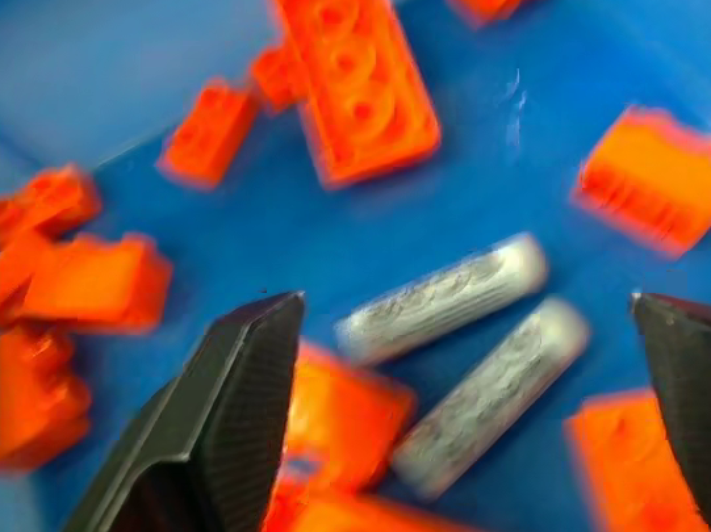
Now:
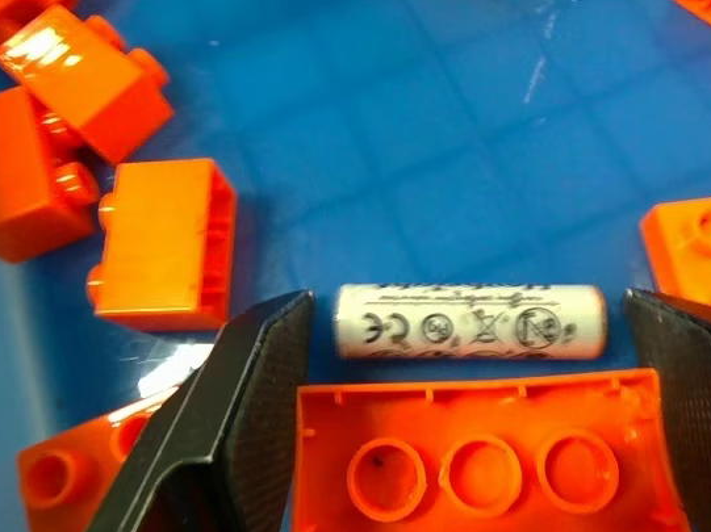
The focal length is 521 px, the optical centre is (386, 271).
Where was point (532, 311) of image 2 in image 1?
moved
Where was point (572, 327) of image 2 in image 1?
moved
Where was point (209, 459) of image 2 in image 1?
on the gripper
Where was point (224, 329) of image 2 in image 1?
on the gripper
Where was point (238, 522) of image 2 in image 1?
on the gripper
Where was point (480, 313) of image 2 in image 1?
moved
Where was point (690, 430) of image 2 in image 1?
on the gripper
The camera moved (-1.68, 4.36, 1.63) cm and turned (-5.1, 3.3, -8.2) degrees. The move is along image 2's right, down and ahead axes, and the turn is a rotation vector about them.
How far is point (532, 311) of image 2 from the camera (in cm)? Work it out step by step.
Match in image 1: it moved, so can't triangulate
Estimated depth ≈ 9.8 cm
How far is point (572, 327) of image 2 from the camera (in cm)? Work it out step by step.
Match in image 1: it moved, so can't triangulate
Estimated depth ≈ 9.8 cm
